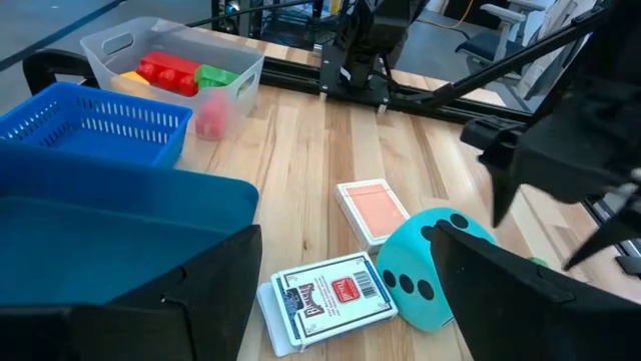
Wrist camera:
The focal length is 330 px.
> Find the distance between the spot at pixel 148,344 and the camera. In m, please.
approx. 0.047 m
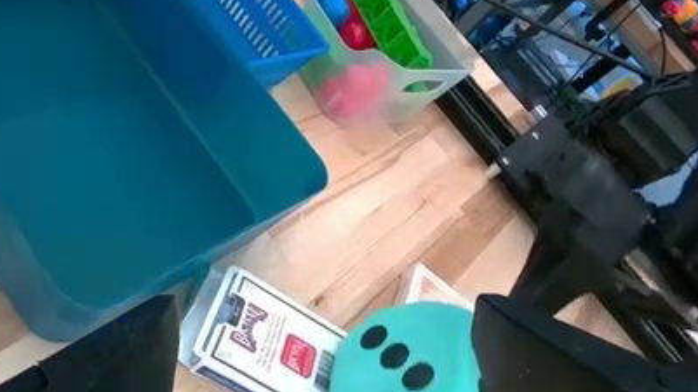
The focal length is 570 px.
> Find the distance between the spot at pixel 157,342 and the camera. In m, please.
approx. 0.086 m
